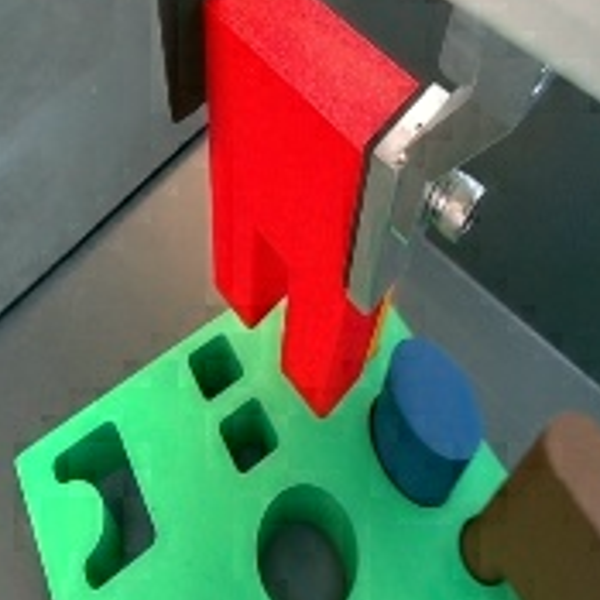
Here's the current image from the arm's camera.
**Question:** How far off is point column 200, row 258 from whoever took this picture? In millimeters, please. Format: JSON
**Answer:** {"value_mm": 413}

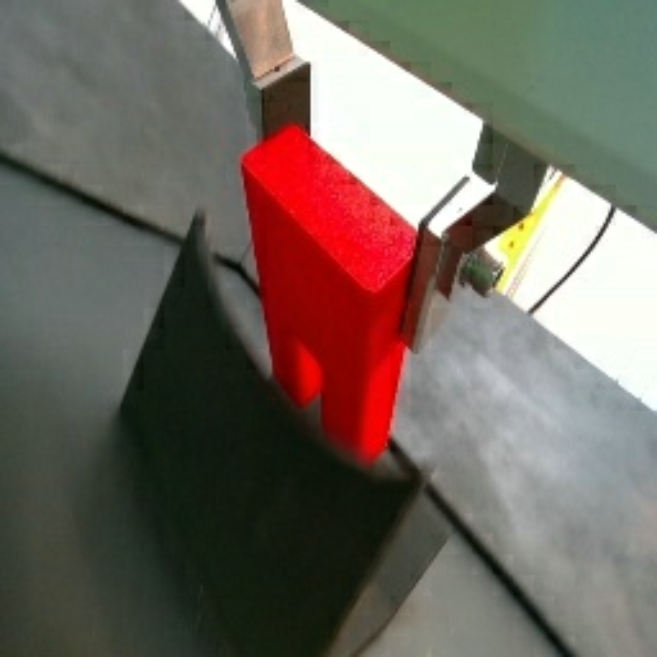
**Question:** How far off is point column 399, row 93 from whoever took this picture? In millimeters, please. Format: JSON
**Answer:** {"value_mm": 679}

